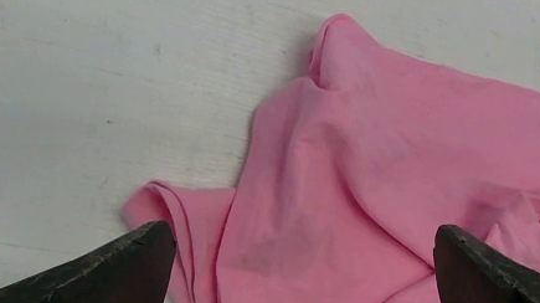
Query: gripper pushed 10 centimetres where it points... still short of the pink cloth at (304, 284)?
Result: No
